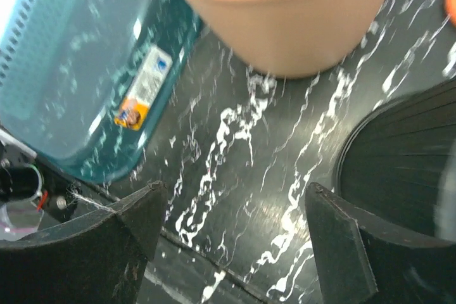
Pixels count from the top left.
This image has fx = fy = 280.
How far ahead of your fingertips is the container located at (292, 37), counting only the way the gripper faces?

6 inches

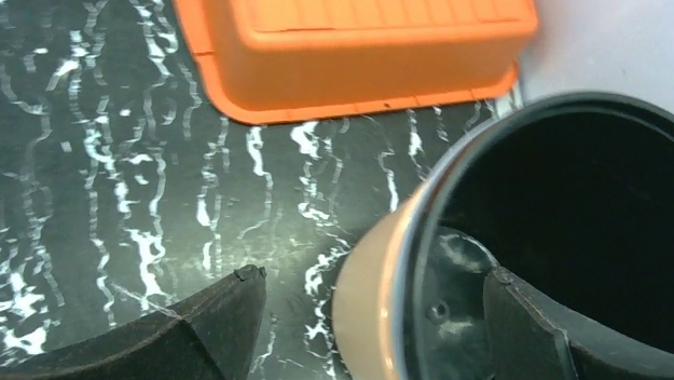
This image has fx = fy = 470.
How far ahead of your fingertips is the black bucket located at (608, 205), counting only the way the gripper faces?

6 inches

